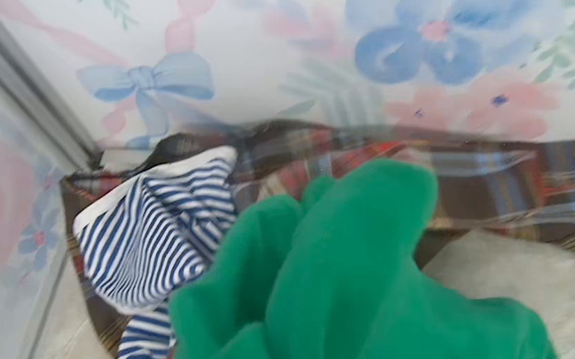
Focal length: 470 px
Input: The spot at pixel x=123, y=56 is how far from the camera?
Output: Approximately 42.5 cm.
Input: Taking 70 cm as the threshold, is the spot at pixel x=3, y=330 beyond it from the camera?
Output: No.
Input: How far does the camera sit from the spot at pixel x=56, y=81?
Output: Approximately 45.9 cm.
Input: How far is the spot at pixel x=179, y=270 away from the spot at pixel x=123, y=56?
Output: Approximately 20.1 cm.
